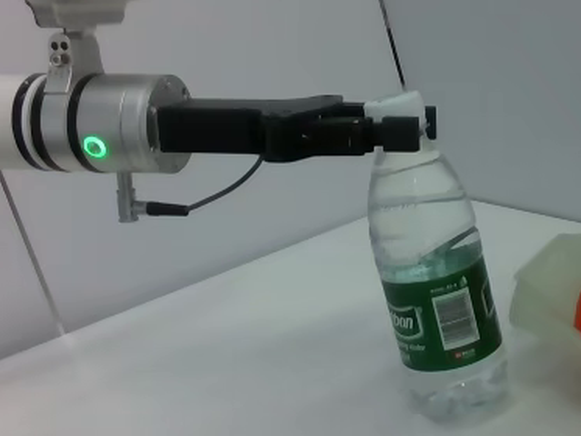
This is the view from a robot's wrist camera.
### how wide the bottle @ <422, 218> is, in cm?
5.8 cm

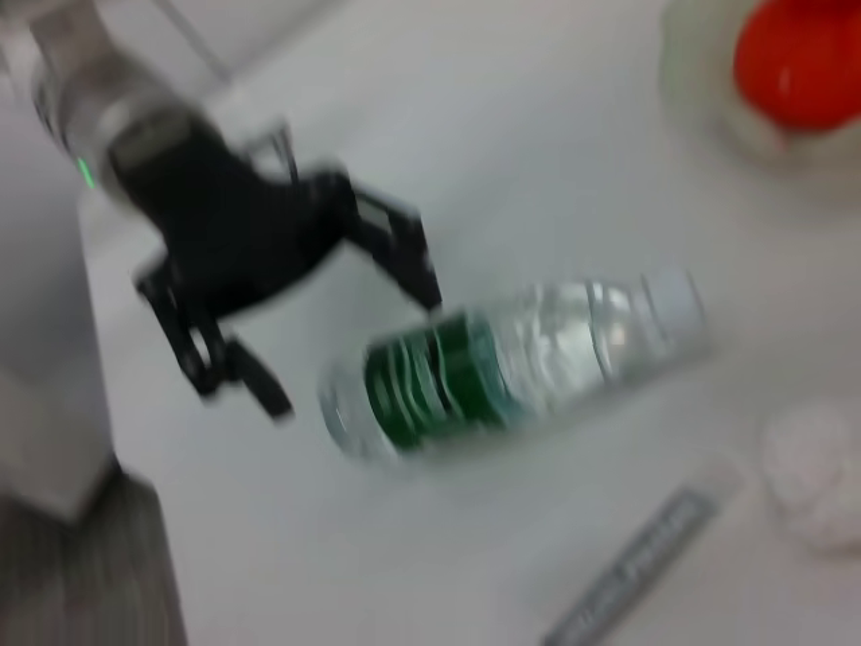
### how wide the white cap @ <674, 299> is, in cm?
2.0 cm

